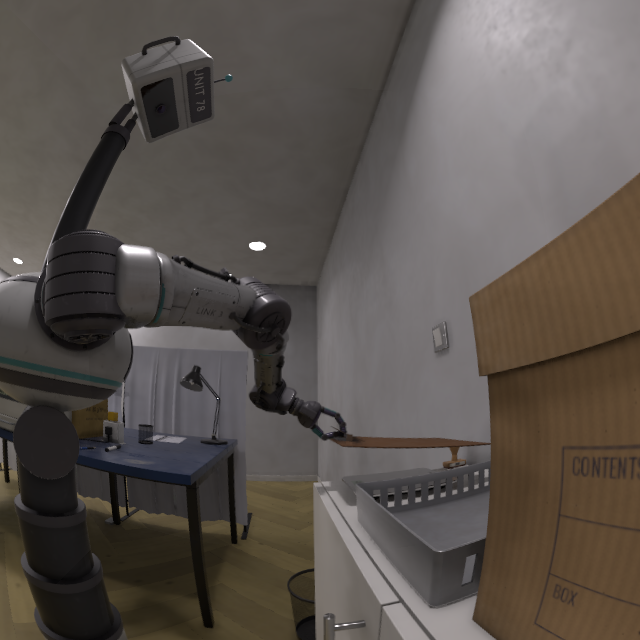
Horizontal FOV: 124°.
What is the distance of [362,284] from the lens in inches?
73.94

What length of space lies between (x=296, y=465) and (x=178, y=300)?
147.01 inches

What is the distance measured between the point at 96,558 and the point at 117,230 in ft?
10.798

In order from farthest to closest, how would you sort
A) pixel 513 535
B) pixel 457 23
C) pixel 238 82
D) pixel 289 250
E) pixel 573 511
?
pixel 289 250 > pixel 238 82 > pixel 457 23 > pixel 513 535 > pixel 573 511

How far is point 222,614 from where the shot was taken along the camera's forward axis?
77.2 cm

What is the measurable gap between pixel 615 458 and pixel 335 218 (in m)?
2.829

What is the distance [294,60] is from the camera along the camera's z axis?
1186mm

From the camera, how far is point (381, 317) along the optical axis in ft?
4.935

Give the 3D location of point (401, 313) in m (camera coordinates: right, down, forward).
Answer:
(0.352, -0.028, 1.248)

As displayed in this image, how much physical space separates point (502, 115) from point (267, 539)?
8.195ft

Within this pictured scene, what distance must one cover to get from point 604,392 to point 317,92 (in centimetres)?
192.8

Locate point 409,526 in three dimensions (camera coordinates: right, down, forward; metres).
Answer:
(0.126, 0.291, 0.333)

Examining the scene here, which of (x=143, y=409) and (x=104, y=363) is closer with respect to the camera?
(x=104, y=363)

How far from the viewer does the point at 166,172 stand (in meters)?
1.954

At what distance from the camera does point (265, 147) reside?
1.839m

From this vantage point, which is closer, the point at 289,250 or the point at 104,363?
the point at 104,363

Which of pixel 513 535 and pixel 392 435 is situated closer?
pixel 513 535

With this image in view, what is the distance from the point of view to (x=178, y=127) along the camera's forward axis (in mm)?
511

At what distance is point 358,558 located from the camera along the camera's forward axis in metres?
0.263

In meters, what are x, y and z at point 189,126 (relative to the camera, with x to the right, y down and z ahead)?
(-0.298, -0.441, 0.529)

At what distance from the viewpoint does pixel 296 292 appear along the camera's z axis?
4.183 meters

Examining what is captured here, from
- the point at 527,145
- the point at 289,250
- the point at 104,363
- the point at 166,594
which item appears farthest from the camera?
the point at 289,250

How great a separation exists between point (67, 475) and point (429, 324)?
41.40 inches
